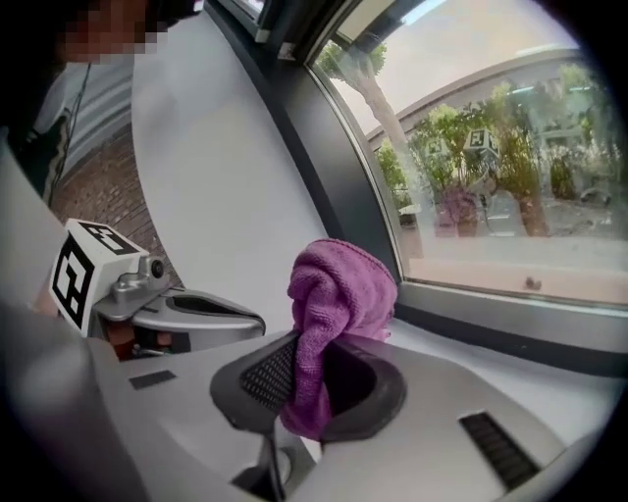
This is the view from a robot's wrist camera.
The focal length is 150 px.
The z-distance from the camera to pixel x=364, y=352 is 6.8 centimetres.
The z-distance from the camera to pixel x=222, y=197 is 20.0 centimetres.
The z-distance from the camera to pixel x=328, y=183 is 22.4 centimetres.
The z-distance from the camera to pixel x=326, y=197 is 22.7 centimetres.
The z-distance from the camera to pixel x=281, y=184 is 23.6 centimetres.
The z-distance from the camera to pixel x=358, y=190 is 25.4 centimetres.
